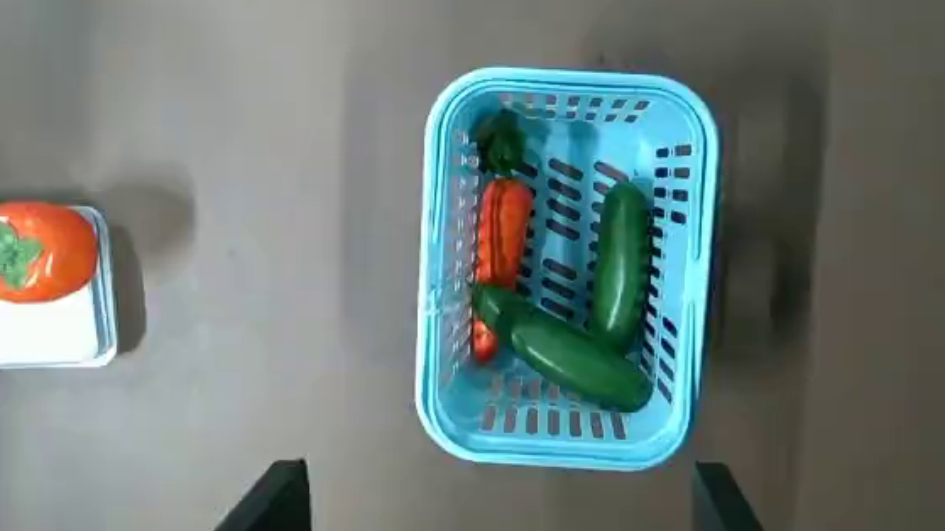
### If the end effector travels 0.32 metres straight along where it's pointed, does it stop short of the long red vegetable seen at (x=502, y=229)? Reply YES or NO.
YES

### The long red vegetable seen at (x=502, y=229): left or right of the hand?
left

